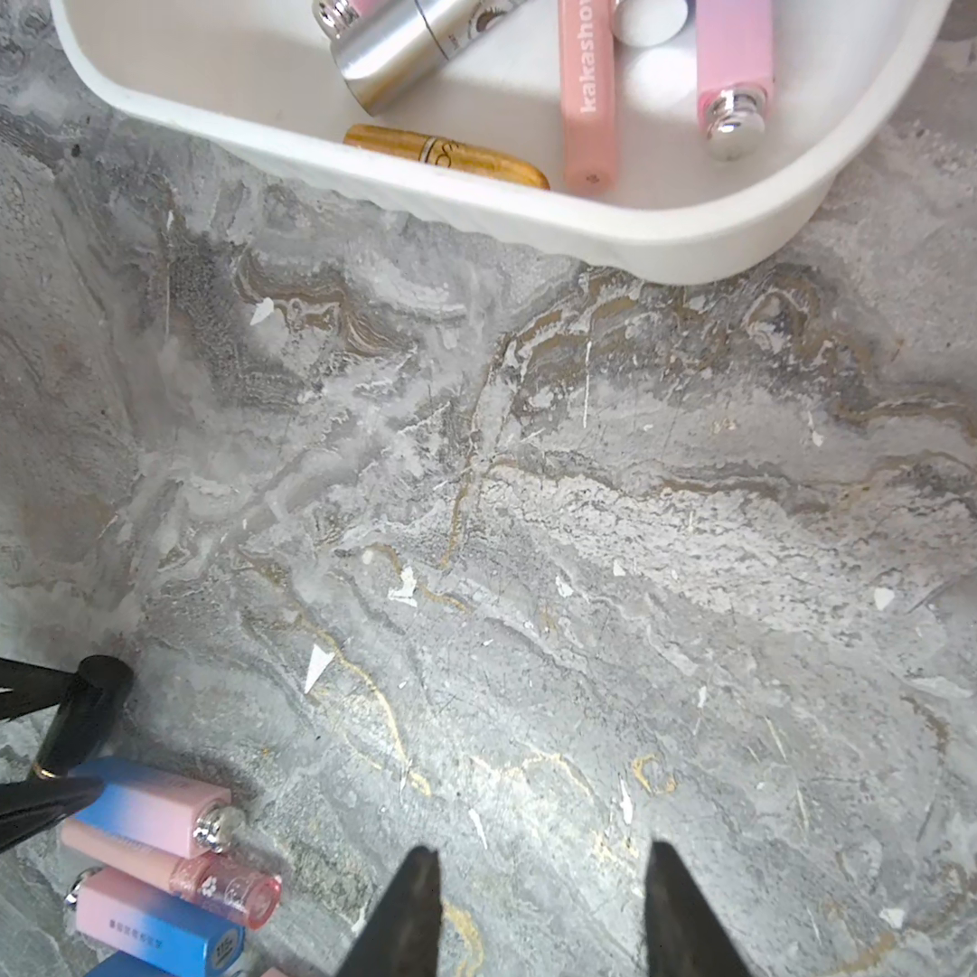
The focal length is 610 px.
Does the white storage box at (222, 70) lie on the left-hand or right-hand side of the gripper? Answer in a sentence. Aligning the TCP with the white storage box at (222, 70) requires a shift to the left.
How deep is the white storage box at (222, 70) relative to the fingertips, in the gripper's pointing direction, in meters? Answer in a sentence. The white storage box at (222, 70) lies ahead of the gripper tips, along the gripper axis, by 0.203 m.
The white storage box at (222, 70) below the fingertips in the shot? No.
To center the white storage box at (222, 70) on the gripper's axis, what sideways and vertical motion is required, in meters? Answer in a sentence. The alignment correction needed for the white storage box at (222, 70) in the gripper's own frame is 0.119 m to the left and 0.130 m up.
